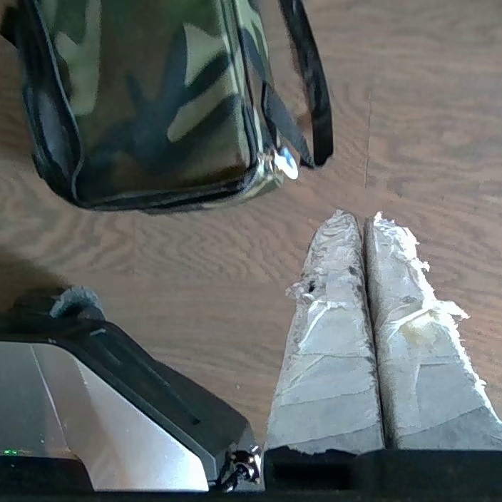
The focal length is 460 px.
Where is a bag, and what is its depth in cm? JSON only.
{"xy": [165, 130], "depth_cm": 42.6}
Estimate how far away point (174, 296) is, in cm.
61.4
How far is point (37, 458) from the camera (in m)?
0.372
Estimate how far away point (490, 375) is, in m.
0.608
